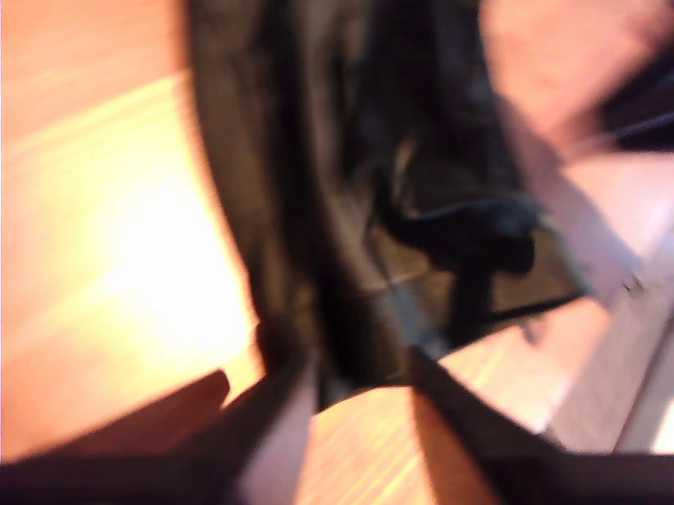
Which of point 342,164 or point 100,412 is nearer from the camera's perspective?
point 100,412

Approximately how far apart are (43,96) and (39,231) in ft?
0.136

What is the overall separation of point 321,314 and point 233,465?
0.344 ft

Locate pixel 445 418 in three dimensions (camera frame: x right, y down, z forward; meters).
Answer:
(0.019, 0.031, 0.094)

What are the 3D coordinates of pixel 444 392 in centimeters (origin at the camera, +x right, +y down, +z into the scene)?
(2.0, 2.8, 10.1)

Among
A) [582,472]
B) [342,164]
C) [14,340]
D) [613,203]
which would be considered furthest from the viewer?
[613,203]

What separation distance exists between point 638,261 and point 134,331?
31.8cm

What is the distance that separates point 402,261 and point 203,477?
0.474ft

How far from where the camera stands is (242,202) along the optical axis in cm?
17.0

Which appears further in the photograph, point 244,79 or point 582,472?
point 244,79

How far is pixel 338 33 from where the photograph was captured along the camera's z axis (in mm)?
199

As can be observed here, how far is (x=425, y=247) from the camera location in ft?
0.678

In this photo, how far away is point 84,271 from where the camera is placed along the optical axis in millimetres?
142

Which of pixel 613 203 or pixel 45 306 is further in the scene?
pixel 613 203

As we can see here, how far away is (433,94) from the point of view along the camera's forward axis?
0.741ft

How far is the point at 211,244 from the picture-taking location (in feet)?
0.539

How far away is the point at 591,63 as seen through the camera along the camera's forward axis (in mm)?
331

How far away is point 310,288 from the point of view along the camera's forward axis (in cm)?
17.7

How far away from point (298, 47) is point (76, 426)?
0.152 meters

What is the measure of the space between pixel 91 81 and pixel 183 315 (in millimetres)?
79

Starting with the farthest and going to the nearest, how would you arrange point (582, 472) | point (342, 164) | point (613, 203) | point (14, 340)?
point (613, 203) > point (342, 164) > point (14, 340) > point (582, 472)

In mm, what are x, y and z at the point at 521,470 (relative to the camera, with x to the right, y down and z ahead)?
(23, 28, 63)

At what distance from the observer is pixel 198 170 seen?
0.166 m
